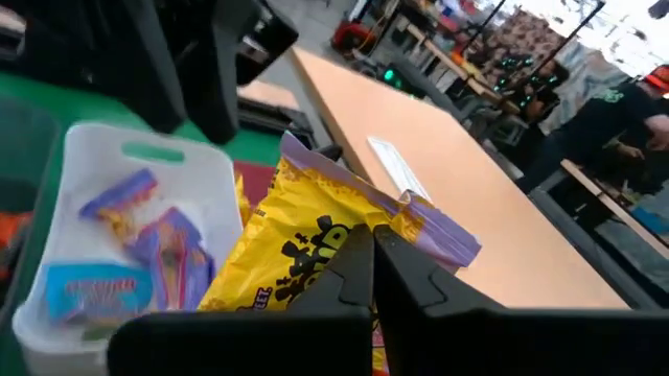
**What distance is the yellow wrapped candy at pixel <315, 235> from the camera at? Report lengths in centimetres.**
10.7

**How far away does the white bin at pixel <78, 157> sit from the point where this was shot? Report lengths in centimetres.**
28.9

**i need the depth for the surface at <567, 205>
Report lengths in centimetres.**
239.4

